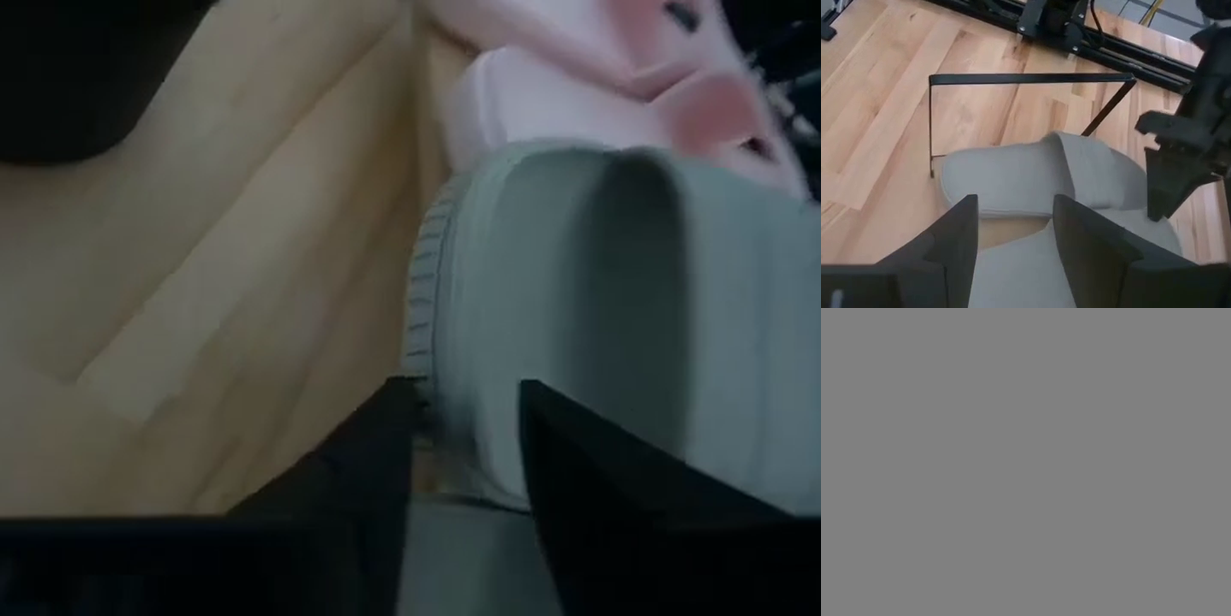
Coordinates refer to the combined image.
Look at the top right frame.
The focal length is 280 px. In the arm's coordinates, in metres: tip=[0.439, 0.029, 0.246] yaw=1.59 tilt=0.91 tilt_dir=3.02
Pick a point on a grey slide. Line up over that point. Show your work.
Grey slide: pixel (1046, 180)
Where the gripper would land: (965, 280)
Gap right in the picture ≈ 0.082 m
Gap up in the picture ≈ 0.097 m
Picture right, in the arm's axes = (cos(yaw), sin(yaw)) = (cos(1.59), sin(1.59)) = (-0.019, 1.000)
Picture up, in the arm's axes = (-sin(yaw), cos(yaw)) = (-1.000, -0.019)
Move = gap right * picture right + gap up * picture up = 0.082 * (-0.019, 1.000) + 0.097 * (-1.000, -0.019) = (-0.099, 0.080) m
Target = tip + move = (0.439, 0.029) + (-0.099, 0.080) = (0.340, 0.109) m
Distance to move = sqrt((-0.099)^2 + 0.080^2) = 0.127 m
Lined up before moving (within 0.02 m)? 0.127 >= 0.02, so no
